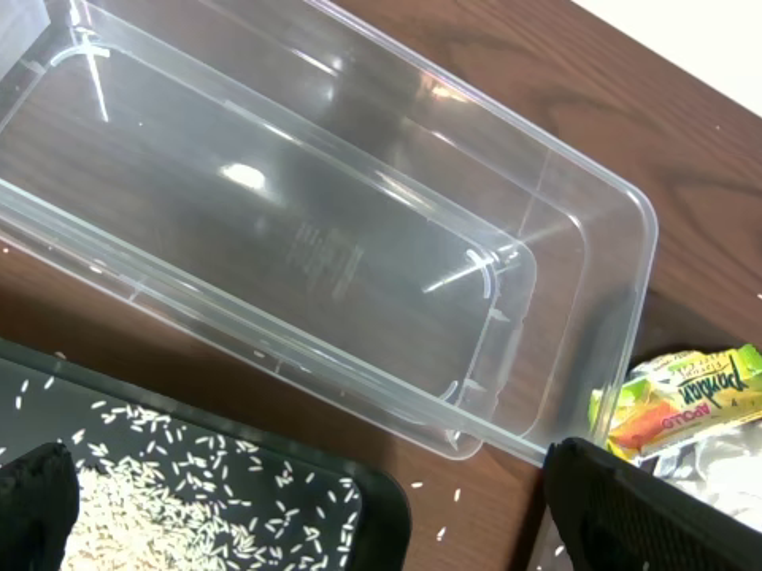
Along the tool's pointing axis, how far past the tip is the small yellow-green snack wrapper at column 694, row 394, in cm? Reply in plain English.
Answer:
Roughly 18.9 cm ahead of the tips.
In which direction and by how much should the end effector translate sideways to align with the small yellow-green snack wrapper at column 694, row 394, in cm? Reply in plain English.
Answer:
Roughly 24.3 cm to the right for the small yellow-green snack wrapper at column 694, row 394.
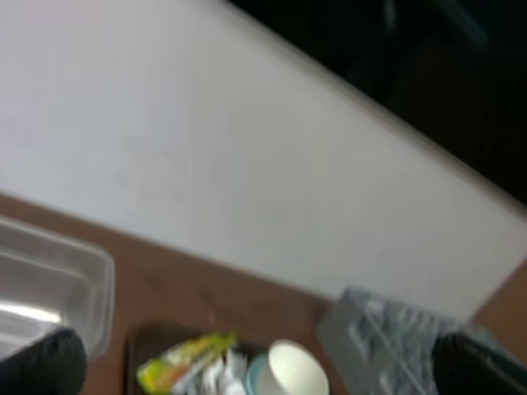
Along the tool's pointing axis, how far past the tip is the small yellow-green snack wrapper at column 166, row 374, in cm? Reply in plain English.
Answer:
Roughly 22.2 cm ahead of the tips.
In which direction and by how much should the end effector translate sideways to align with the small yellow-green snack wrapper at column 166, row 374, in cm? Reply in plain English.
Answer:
Roughly 9.7 cm to the left for the small yellow-green snack wrapper at column 166, row 374.
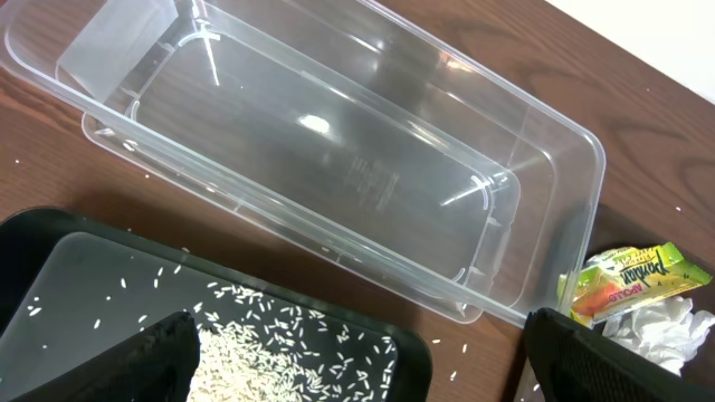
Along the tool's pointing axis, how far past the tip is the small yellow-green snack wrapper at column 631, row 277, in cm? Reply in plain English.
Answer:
Roughly 18.8 cm ahead of the tips.
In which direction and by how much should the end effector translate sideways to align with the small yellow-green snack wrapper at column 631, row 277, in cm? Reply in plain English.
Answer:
Roughly 24.3 cm to the right for the small yellow-green snack wrapper at column 631, row 277.
